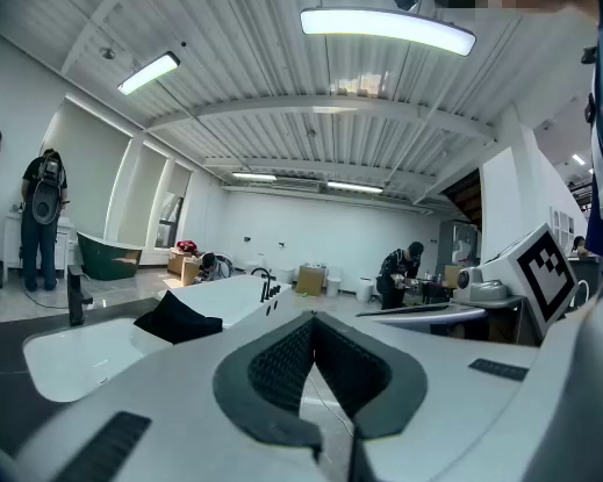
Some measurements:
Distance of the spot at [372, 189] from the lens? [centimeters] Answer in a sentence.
The z-distance from the camera to the spot at [372, 189] is 353.0 centimeters.
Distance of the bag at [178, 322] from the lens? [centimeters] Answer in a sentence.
The z-distance from the camera to the bag at [178, 322] is 54.3 centimeters.
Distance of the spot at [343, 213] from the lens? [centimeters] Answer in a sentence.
The z-distance from the camera to the spot at [343, 213] is 489.2 centimeters.
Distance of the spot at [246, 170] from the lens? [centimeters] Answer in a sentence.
The z-distance from the camera to the spot at [246, 170] is 423.5 centimeters.
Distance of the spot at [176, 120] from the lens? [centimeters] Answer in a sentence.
The z-distance from the camera to the spot at [176, 120] is 220.6 centimeters.
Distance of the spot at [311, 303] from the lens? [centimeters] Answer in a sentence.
The z-distance from the camera to the spot at [311, 303] is 363.4 centimeters.
